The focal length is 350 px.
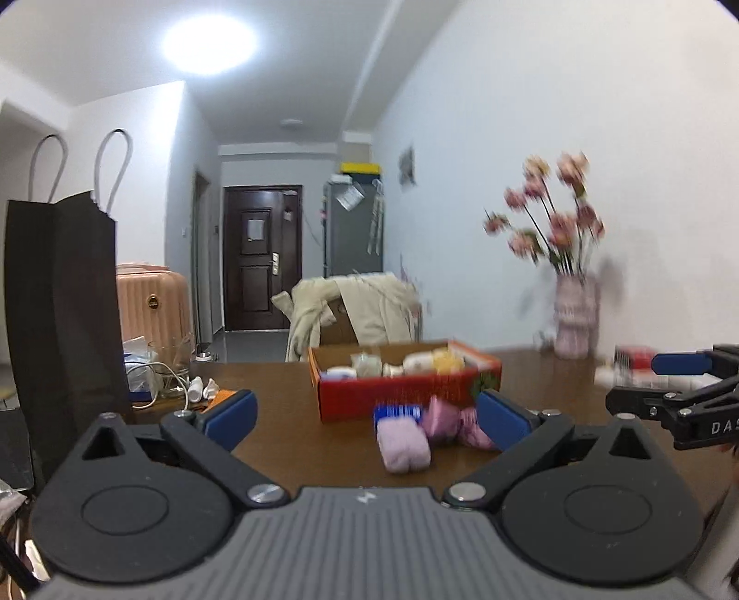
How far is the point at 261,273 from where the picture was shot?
4838mm

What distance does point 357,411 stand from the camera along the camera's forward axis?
0.531 metres

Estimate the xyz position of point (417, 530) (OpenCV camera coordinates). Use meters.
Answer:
(0.008, 0.037, 0.049)

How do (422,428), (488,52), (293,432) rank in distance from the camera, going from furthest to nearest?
(488,52) > (293,432) > (422,428)

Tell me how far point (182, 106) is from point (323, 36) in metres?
1.488

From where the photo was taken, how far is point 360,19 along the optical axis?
1778mm

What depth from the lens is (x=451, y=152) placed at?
1773 millimetres

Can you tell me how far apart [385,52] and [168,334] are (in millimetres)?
2476

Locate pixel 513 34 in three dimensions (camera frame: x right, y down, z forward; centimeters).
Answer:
(61.0, -115.2, 101.1)

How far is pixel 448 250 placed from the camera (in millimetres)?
1918

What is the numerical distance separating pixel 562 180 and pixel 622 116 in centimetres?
35.0

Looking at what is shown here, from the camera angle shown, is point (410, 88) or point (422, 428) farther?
point (410, 88)

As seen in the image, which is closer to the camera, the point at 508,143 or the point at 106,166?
the point at 508,143

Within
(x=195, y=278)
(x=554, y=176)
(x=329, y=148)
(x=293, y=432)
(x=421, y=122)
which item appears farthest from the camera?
(x=329, y=148)

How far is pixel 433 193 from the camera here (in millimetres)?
2066

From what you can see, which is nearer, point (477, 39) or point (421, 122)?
point (477, 39)

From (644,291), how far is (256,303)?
188.68 inches

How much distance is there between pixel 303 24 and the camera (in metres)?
1.806

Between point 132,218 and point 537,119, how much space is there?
2985 millimetres

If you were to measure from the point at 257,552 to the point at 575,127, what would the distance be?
1218mm

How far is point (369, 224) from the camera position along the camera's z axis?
10.843 ft

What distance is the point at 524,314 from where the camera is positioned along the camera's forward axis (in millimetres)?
1247

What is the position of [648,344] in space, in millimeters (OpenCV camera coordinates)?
(721, 94, 670)
